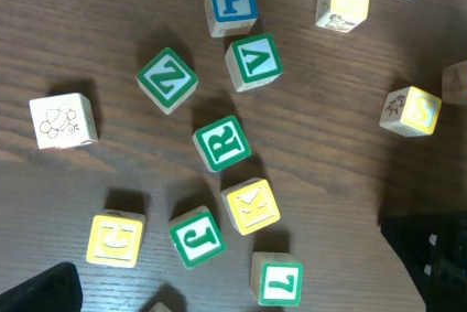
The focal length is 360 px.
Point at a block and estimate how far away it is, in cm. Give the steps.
Pixel: (63, 117)
Opposite edges: (58, 96), (68, 146)
Span in the image = √((68 − 58)² + (146 − 96)²) = 51 px
Actual span ≈ 3.1 cm
Depth = focal length × actual span / span in the image = 360 × 3.1 / 51 = 21.9 cm
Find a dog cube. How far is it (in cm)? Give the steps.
Pixel: (117, 227)
Opposite edges: (110, 264), (120, 212)
Span in the image = √((120 − 110)² + (264 − 212)²) = 53 px
Actual span ≈ 3.3 cm
Depth = focal length × actual span / span in the image = 360 × 3.3 / 53 = 22.4 cm
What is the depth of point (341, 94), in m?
0.292
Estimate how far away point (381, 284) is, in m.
0.298
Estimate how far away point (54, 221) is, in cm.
24.4
